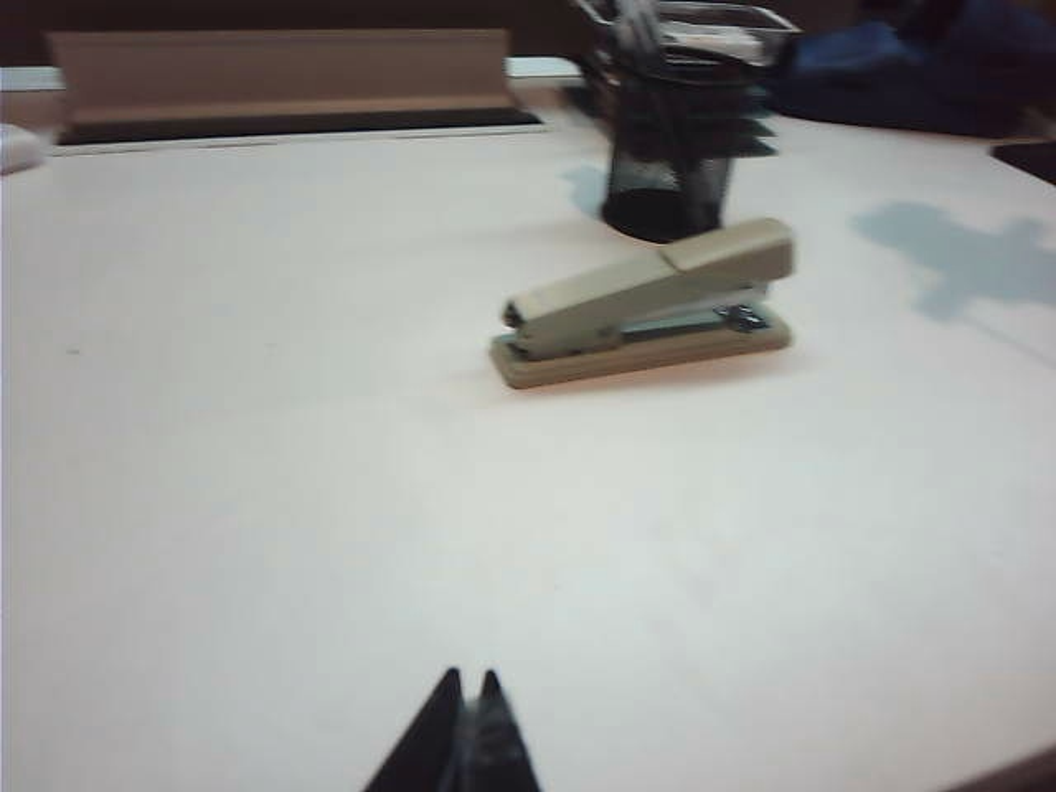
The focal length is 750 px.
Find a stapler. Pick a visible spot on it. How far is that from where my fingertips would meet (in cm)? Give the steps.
Where the fingertips would meet: at (468, 698), depth ≈ 9.5 cm
Stapler: at (677, 304), depth ≈ 35.8 cm
Forward = object depth − fingertip depth = 35.8 − 9.5 = 26.3 cm
Right of the fingertips ≈ 7.4 cm
Down from the fingertips ≈ -8.3 cm
Straight-line distance = √(forward² + right² + down²) = √(26.3² + 7.4² + (-8.3)²) = 28.6 cm
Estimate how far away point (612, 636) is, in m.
0.247
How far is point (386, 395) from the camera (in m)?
0.339
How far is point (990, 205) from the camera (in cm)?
57.4
